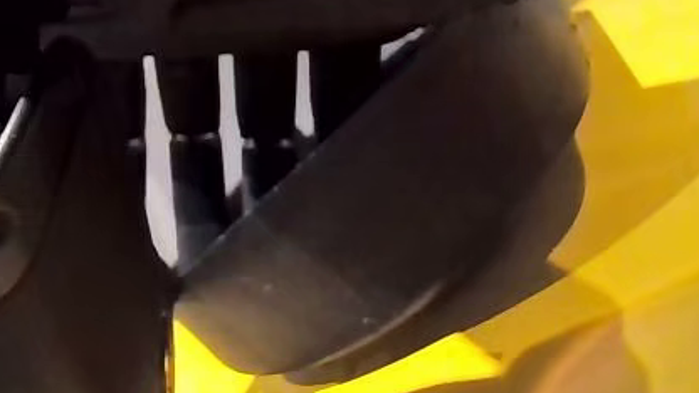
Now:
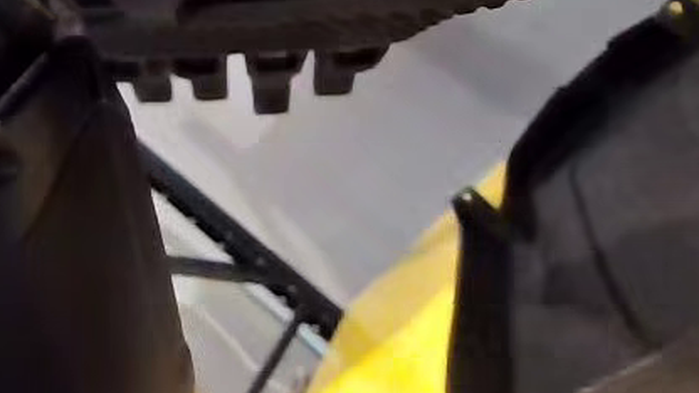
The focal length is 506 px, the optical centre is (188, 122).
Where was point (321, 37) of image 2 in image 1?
on the gripper
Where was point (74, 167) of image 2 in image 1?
on the gripper
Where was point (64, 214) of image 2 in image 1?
on the gripper
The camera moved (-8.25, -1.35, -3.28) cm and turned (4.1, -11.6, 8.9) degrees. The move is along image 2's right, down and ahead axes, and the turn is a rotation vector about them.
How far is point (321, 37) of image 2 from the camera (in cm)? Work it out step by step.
In image 1: it moves with the camera, so can't triangulate
Estimated depth ≈ 8.9 cm
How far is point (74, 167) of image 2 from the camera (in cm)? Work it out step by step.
In image 1: it moves with the camera, so can't triangulate
Estimated depth ≈ 7.1 cm
